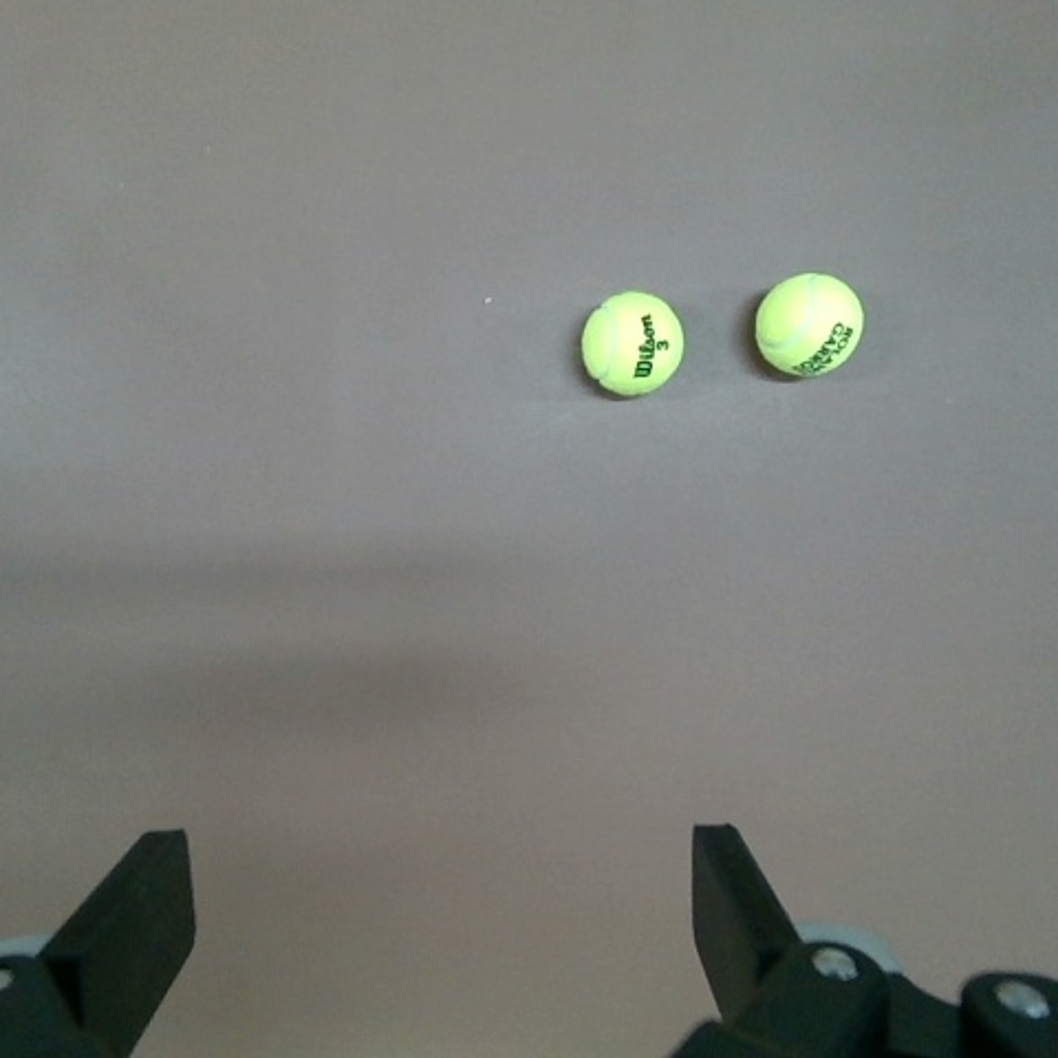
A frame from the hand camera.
[request] Jaw opening for the tennis ball at (x=633, y=336)? Report lengths in centimetres.
[reply] I'd put it at 6.7 cm.
